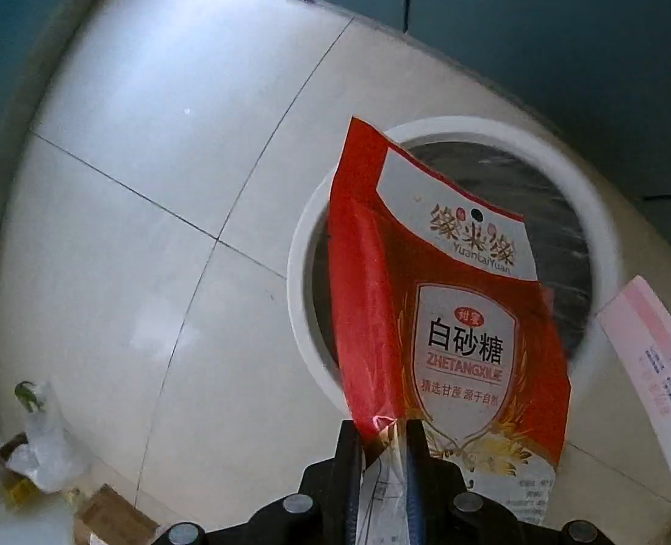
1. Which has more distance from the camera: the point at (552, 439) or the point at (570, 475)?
the point at (570, 475)
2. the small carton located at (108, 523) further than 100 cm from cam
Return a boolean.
false
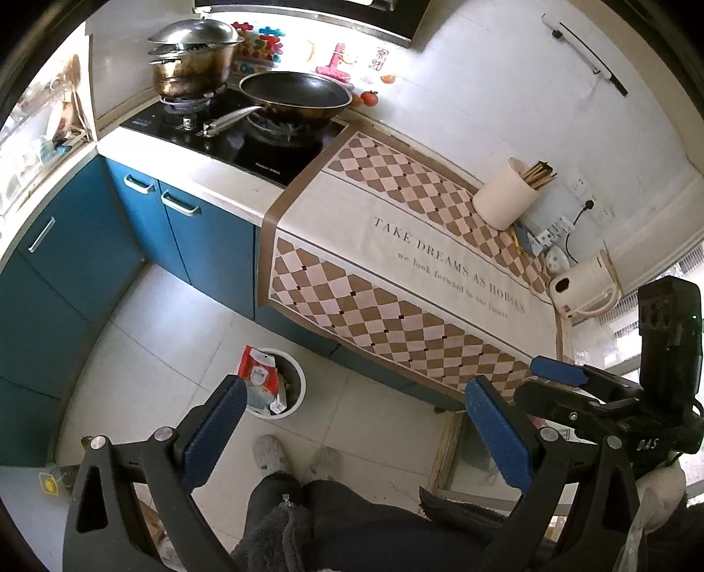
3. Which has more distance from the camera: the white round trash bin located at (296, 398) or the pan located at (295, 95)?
the white round trash bin
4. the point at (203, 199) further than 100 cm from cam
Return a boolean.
false
